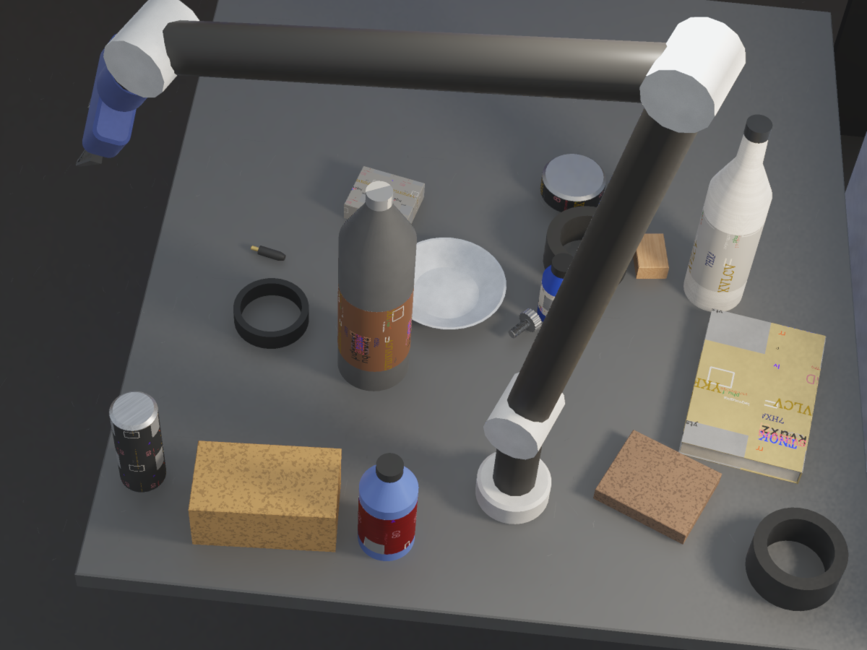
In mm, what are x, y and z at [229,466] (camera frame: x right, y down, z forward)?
(-228, 158, 1917)

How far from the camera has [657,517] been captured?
196.7 centimetres

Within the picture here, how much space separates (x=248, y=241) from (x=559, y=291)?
656 mm

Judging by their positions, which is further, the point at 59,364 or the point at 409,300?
the point at 59,364

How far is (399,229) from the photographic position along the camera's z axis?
1.894 metres

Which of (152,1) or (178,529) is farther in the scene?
(178,529)

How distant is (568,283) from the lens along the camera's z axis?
164.9 cm

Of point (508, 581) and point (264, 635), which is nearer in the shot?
point (508, 581)

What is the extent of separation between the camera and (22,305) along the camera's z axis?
3.173 metres

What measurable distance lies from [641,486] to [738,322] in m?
0.280

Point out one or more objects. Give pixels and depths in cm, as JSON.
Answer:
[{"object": "bolt", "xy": [526, 323], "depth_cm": 213.4}, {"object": "can", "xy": [572, 182], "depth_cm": 226.2}]

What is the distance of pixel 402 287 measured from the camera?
6.370ft

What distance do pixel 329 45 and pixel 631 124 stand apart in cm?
95.0

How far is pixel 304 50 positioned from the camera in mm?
1513

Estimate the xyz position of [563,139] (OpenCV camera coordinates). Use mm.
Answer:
(179, -254, 2358)

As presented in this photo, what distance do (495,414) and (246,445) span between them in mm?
294

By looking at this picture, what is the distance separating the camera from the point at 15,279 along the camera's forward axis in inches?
126.42

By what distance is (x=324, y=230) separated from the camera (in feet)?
7.337
